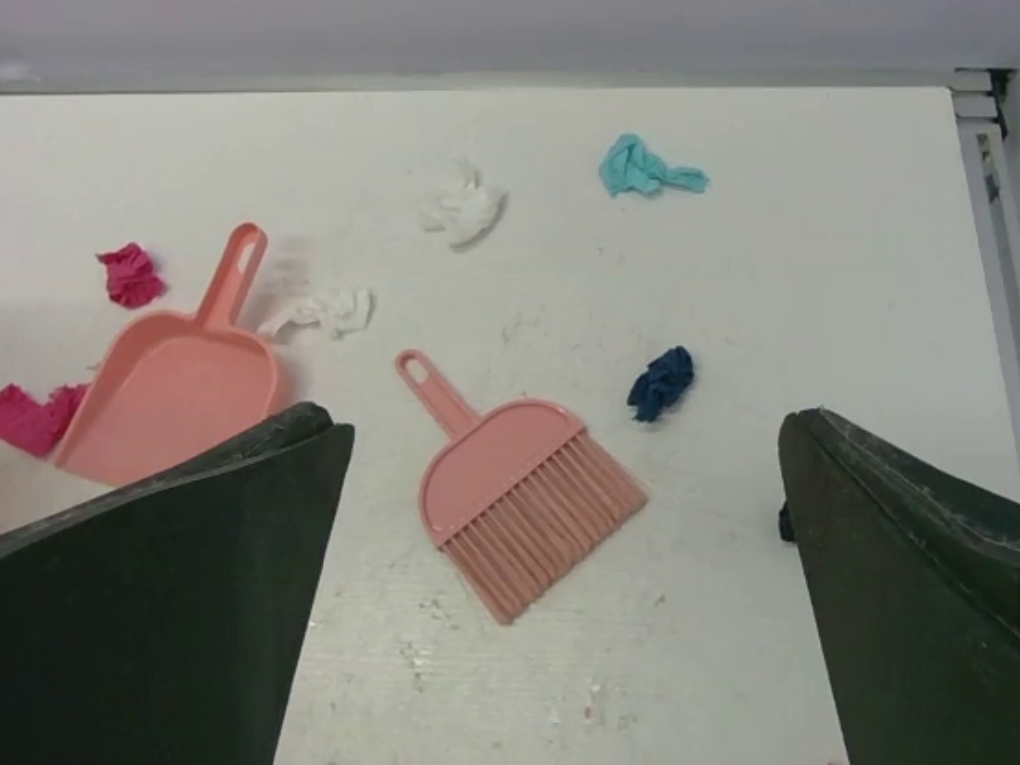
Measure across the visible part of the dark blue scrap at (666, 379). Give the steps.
True size ≈ 5.4 cm
Endpoints: (634, 412), (690, 356)
Size in the image = sqrt((690 - 634)^2 + (412 - 356)^2) = 79 px
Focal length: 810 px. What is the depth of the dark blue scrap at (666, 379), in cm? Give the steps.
Distance = focal length * true size / size in the image = 810 * 5.4 / 79 = 55.4 cm
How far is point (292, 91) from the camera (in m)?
0.729
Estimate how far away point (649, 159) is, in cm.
63.6
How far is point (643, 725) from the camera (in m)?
0.446
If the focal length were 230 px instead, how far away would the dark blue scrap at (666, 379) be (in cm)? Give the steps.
Distance = focal length * true size / size in the image = 230 * 5.4 / 79 = 15.7 cm
